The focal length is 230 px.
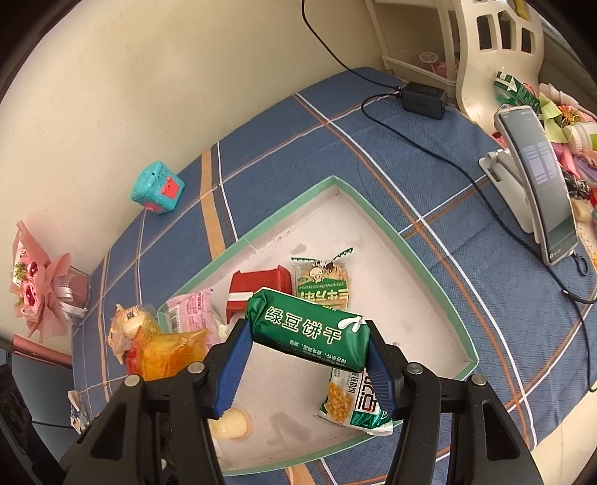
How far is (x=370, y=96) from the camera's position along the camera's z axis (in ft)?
0.970

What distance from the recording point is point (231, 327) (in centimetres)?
23.7

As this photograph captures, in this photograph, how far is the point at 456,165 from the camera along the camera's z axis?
206 mm

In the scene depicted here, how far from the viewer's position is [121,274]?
40.4cm

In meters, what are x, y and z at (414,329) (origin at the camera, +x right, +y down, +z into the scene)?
(0.098, 0.058, 0.178)

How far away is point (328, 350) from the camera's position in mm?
98

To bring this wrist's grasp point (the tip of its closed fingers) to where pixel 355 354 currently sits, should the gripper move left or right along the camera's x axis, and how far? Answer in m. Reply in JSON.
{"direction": "right", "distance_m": 0.022}

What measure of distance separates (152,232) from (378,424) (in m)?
0.481

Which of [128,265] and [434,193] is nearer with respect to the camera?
[434,193]

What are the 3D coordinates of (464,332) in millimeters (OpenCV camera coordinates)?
(125, 54, 139)

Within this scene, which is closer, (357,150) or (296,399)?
(296,399)

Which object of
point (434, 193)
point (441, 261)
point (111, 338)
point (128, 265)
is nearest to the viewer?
point (441, 261)

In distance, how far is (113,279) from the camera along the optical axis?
1.366ft

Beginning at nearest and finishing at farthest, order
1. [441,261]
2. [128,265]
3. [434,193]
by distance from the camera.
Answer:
[441,261], [434,193], [128,265]

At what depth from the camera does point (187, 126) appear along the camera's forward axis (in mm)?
392

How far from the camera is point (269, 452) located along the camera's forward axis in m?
0.178

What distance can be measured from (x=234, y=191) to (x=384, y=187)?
0.215m

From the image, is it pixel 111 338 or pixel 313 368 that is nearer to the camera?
pixel 313 368

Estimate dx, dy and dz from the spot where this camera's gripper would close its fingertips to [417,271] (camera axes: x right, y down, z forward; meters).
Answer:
(0.097, -0.029, 0.050)

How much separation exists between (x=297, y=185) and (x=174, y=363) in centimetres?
24.3

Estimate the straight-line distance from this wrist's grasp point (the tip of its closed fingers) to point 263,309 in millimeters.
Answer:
29

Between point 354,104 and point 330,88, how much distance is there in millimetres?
99

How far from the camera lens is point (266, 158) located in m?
0.327

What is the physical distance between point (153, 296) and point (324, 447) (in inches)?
13.19

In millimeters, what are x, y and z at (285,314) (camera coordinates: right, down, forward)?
(-8, 25, 109)

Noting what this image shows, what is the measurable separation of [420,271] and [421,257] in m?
0.029

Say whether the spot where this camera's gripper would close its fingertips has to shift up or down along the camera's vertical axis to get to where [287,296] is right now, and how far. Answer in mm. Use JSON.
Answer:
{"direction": "up", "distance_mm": 20}
